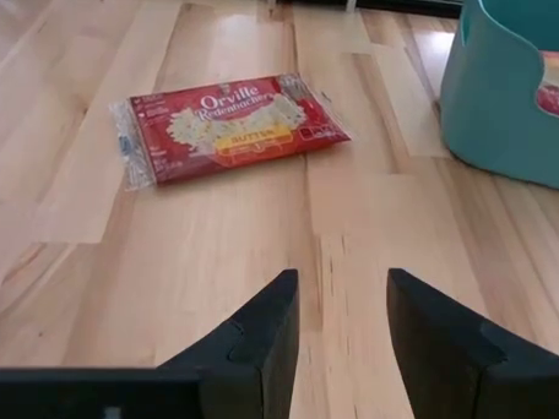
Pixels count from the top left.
1. Need the farther of the spot at <515, 348> and the spot at <531, 306> from the camera.
the spot at <531, 306>
2. Need the farther of the spot at <304, 129> and the spot at <102, 349> from the camera.
the spot at <304, 129>
3. Need the farther of the spot at <424, 213> and the spot at <75, 93> from the camera.
the spot at <75, 93>
4. The spot at <338, 166> — depth?
328 millimetres
5. Say how far the spot at <102, 349> is from the spot at <304, 129>.
216 millimetres
6. The spot at <424, 213> to the spot at <338, 166>, how far?
79 millimetres
